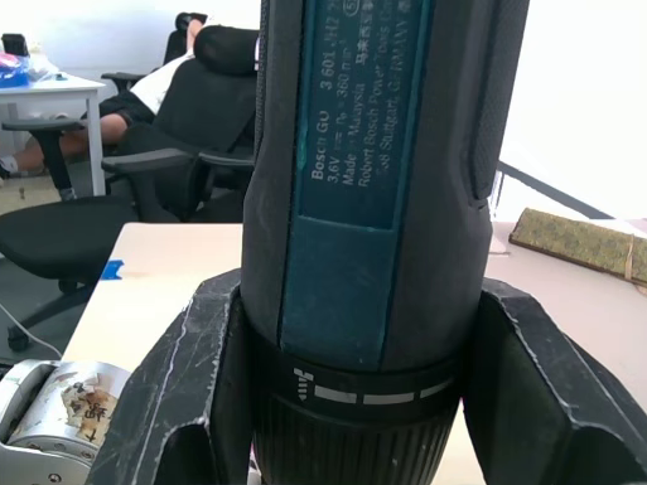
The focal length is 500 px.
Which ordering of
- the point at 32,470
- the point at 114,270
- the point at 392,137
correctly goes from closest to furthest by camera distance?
1. the point at 392,137
2. the point at 32,470
3. the point at 114,270

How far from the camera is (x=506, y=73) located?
6.1 centimetres

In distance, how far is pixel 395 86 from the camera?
0.189 feet

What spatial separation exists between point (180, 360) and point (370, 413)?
2.8 centimetres

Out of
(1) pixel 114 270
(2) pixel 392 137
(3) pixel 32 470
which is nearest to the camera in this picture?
(2) pixel 392 137

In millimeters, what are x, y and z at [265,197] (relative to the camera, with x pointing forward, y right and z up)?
(66, -8, 6)

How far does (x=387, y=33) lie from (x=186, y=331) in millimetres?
46

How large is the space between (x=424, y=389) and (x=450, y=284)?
17mm

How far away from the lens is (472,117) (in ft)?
0.197

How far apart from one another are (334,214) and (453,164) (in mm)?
16

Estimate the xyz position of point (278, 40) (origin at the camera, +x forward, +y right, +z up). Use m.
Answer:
(0.060, -0.006, 0.025)

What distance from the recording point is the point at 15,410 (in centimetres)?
21.8

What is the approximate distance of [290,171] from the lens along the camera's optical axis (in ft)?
0.207

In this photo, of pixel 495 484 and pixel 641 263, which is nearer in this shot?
pixel 495 484

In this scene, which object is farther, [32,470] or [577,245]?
[577,245]

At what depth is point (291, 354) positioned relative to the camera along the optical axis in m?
0.071

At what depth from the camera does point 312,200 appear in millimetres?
63

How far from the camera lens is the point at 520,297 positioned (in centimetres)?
7.5

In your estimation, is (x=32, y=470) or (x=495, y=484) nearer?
(x=495, y=484)

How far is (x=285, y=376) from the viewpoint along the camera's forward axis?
0.072 metres

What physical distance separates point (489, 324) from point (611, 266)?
60.4cm

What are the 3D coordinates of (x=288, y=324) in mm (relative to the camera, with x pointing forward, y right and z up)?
(69, -5, -11)

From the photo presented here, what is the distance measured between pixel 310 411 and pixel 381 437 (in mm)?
11
